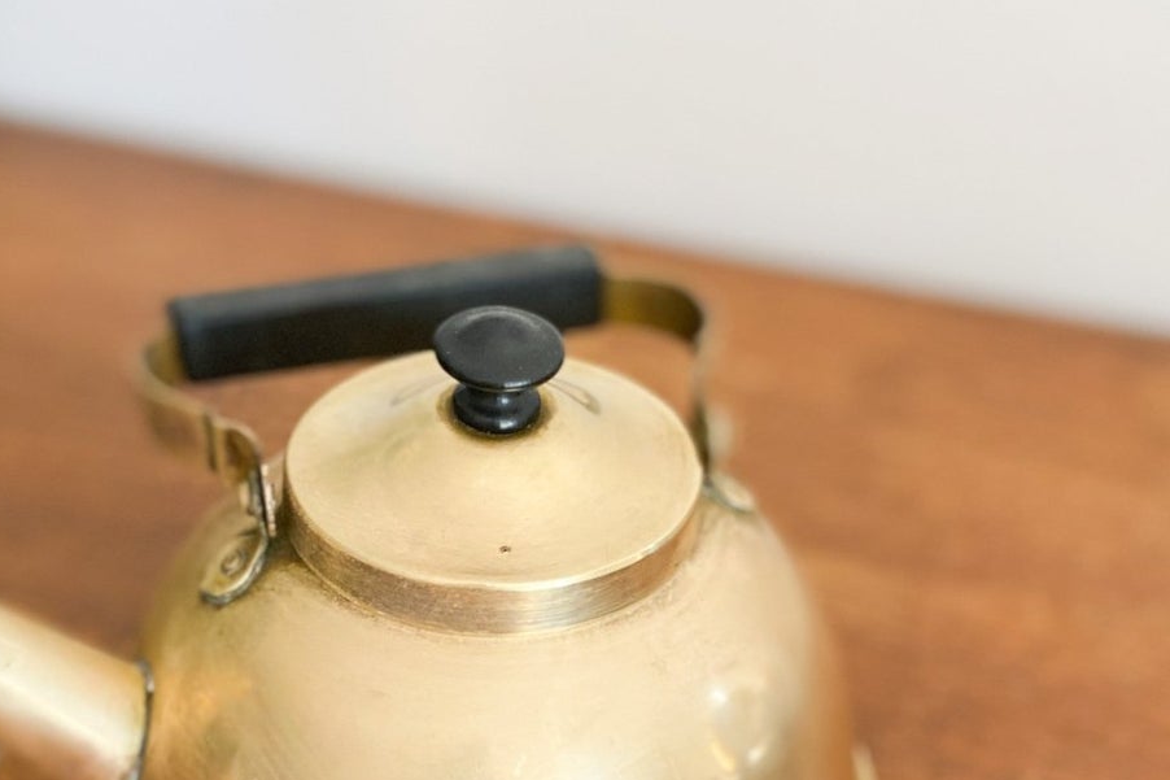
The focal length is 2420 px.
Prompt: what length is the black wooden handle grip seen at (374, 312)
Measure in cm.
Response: approximately 9.7cm

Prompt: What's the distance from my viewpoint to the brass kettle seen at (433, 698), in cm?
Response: approximately 47.3cm

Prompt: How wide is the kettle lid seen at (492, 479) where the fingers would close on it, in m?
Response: approximately 0.082m

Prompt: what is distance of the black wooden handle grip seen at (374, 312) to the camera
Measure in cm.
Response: approximately 55.5cm

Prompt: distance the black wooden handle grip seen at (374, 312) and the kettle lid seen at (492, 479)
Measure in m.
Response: approximately 0.090m

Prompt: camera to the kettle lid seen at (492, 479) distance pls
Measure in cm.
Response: approximately 47.9cm

